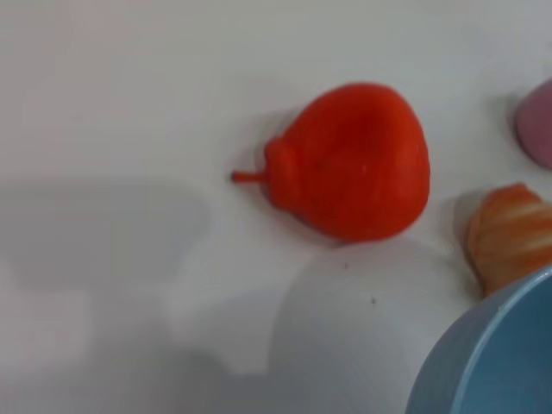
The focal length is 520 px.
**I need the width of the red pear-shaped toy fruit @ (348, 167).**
79 millimeters

